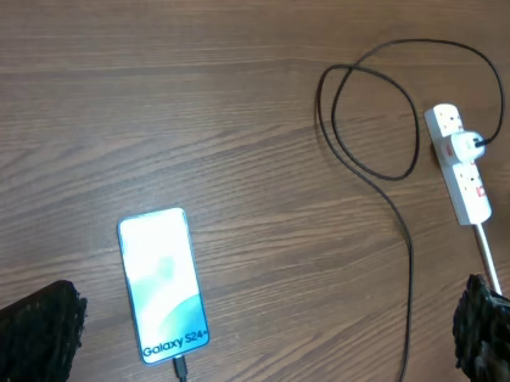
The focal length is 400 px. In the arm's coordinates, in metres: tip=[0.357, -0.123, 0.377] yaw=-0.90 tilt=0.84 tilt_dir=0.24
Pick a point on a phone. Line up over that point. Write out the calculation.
Phone: at (158, 264)
Going straight down, the gripper lands at: (122, 284)
Error right in the image ≈ 0.035 m
Error up in the image ≈ 0.022 m
Image right, in the arm's axes = (cos(yaw), sin(yaw)) = (cos(-0.90), sin(-0.90)) = (0.622, -0.783)
Image up, in the arm's axes = (-sin(yaw), cos(yaw)) = (0.783, 0.622)
Move = error right × image right + error up × image up = 0.035 × (0.622, -0.783) + 0.022 × (0.783, 0.622) = (0.039, -0.014) m
Goal = tip + move = (0.357, -0.123) + (0.039, -0.014) = (0.396, -0.137) m
Length of the move = √(0.039² + (-0.014)²) = 0.041 m
Lined up before moving (within 0.02 m)? 0.041 ≥ 0.02, so no
